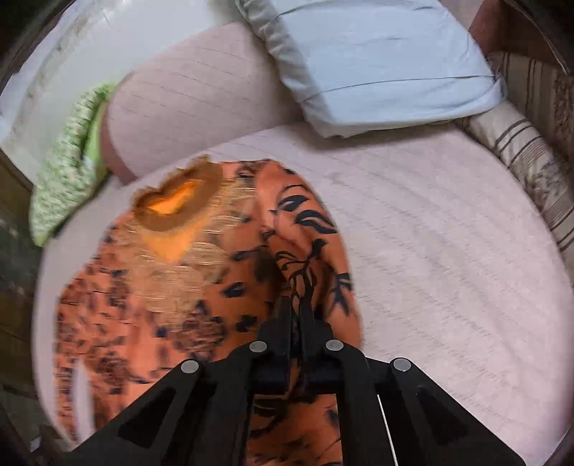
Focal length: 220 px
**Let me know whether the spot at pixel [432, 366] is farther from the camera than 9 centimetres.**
yes

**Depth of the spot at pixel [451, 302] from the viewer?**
18.4 centimetres

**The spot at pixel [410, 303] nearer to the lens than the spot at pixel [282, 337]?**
no

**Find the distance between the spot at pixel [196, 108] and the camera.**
32.3 centimetres

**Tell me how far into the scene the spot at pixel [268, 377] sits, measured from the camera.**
6.5 centimetres

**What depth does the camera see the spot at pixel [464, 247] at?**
20.5 centimetres

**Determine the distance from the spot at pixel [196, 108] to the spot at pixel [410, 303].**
45.2 centimetres

